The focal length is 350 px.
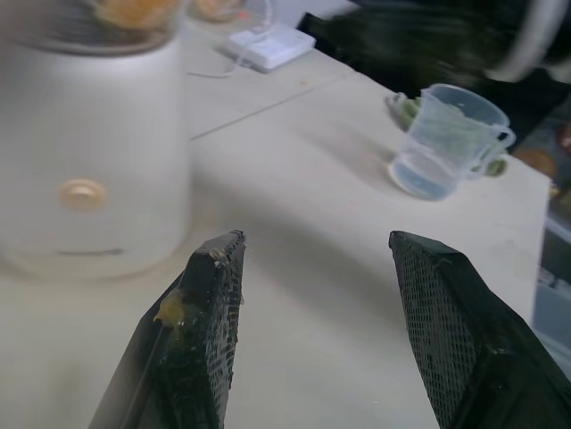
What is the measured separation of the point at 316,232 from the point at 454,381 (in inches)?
10.27

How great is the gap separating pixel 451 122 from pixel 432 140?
29 millimetres

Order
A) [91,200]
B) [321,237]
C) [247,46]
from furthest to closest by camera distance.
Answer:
[247,46], [321,237], [91,200]

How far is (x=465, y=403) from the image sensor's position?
0.063m

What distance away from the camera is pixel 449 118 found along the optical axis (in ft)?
1.181

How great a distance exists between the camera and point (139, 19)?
0.177 m

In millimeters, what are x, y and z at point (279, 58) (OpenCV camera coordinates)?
(-8, -247, 557)

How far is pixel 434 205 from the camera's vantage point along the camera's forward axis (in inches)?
16.61

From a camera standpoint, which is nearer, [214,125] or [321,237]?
[321,237]

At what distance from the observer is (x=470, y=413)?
62 millimetres

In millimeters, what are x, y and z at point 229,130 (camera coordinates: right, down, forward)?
(-63, -98, 409)

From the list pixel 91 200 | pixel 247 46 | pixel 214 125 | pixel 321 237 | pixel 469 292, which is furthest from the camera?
pixel 247 46

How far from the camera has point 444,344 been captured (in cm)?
7.0

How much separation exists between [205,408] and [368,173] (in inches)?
15.44

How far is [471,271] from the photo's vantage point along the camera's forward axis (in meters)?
0.072

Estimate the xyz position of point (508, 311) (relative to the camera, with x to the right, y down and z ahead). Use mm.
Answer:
(41, 17, 63)

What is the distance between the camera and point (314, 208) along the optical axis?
352 mm

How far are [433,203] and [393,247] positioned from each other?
0.356 m

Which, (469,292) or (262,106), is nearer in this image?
(469,292)

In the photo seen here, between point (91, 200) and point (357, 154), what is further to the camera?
point (357, 154)

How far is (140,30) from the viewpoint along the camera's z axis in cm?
18.0

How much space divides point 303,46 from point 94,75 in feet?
1.763

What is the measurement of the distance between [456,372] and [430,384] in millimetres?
14
